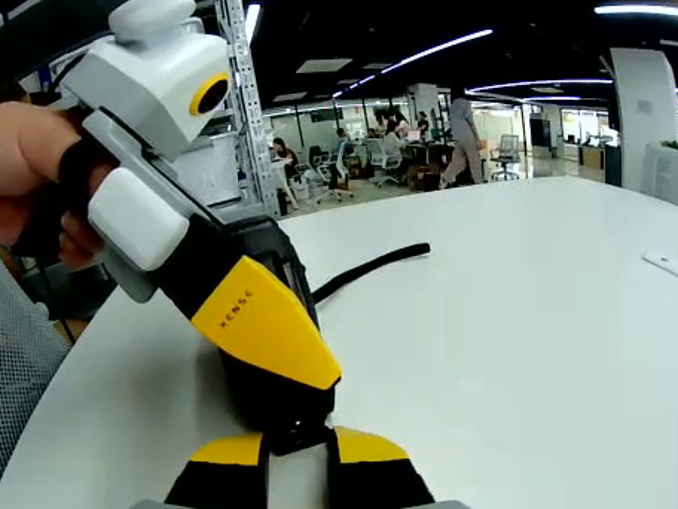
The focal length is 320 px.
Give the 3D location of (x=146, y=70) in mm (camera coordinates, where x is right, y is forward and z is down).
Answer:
(-79, 100, -83)

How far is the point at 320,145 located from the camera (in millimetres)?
5600

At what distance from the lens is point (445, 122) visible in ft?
17.170

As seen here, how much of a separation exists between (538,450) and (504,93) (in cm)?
697.2

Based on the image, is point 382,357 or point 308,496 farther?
point 382,357

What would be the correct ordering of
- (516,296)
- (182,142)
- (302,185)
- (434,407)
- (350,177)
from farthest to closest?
(350,177) → (302,185) → (516,296) → (182,142) → (434,407)

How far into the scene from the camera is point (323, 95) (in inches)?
221.15

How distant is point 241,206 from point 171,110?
0.935 metres

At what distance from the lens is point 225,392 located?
0.152 metres

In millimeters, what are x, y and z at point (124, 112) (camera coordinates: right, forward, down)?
(-87, 100, -63)

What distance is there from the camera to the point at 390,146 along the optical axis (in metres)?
4.663

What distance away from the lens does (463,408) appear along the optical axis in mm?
124

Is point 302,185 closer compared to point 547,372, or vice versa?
point 547,372

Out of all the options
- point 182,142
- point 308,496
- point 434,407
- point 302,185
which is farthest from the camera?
point 302,185

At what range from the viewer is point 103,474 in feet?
0.295

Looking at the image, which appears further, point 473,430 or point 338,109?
point 338,109

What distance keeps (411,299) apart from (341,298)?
0.054 metres

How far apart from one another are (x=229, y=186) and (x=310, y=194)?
12.316ft

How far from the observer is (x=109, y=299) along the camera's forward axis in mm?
305

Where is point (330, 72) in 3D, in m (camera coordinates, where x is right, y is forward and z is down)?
(-0.058, 5.190, -3.417)

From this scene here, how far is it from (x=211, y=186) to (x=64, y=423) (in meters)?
1.055

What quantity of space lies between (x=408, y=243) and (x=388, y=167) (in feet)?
14.894

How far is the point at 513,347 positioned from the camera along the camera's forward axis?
0.511ft
